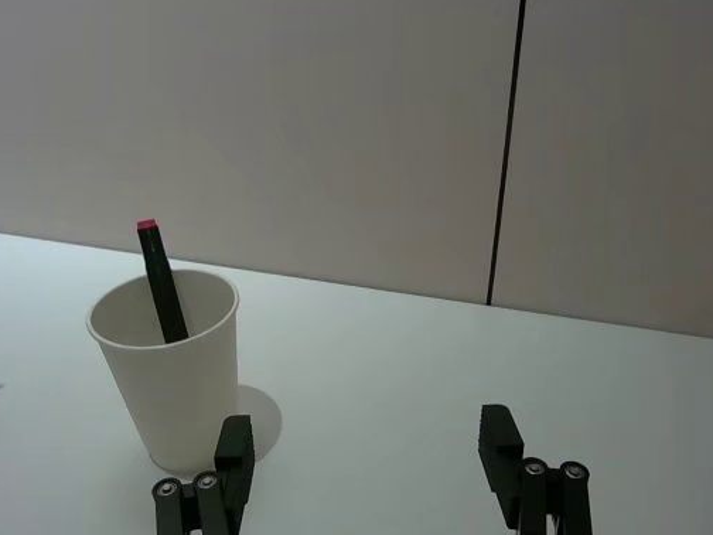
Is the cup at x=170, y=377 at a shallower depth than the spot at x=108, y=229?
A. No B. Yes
B
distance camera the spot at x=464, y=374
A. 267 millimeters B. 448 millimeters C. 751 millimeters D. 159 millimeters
B
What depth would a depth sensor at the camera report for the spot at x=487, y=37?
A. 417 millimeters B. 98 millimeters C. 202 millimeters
A
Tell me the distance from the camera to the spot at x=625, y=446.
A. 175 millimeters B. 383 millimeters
B
